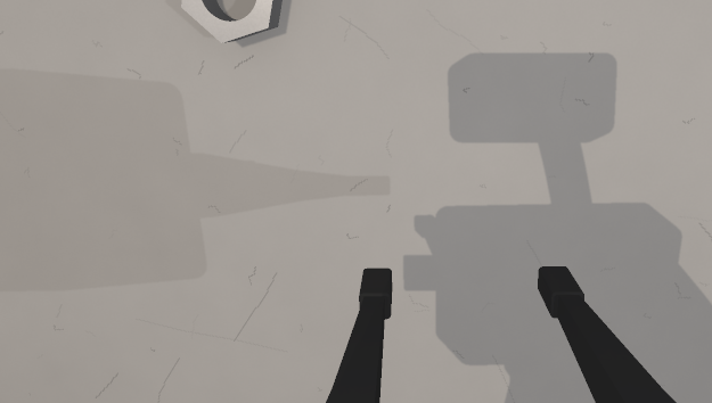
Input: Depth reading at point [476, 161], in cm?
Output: 22.1 cm
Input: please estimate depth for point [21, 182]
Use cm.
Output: 23.9 cm
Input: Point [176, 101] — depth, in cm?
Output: 22.2 cm
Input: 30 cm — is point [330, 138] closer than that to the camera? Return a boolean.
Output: true
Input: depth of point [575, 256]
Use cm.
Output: 23.2 cm
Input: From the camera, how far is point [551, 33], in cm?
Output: 20.1 cm
